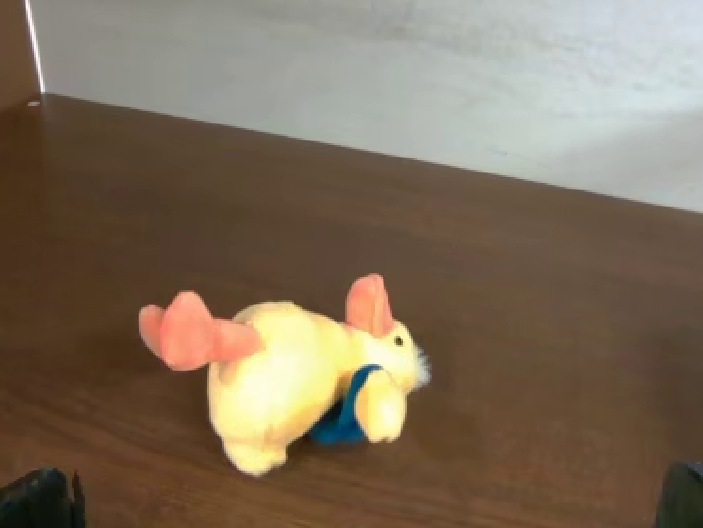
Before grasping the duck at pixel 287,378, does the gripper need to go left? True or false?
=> True.
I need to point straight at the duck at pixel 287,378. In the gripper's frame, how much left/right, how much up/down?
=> To line the gripper up with the duck at pixel 287,378 in its own frame, it should move 3.8 cm to the left and 8.2 cm down.
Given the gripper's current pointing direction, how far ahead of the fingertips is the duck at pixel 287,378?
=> The along-axis distance from the fingertips to the duck at pixel 287,378 works out to 14.8 cm.
